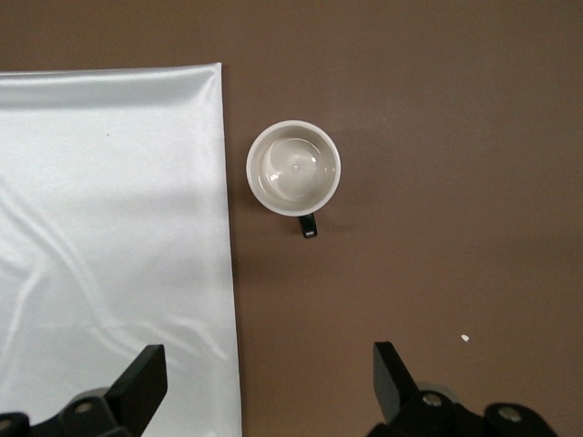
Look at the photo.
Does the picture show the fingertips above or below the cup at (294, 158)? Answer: below
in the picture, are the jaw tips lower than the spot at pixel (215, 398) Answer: no
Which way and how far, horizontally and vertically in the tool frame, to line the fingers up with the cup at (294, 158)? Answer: 0.6 in right, 4.0 in up
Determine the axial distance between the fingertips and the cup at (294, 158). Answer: 11.0 in
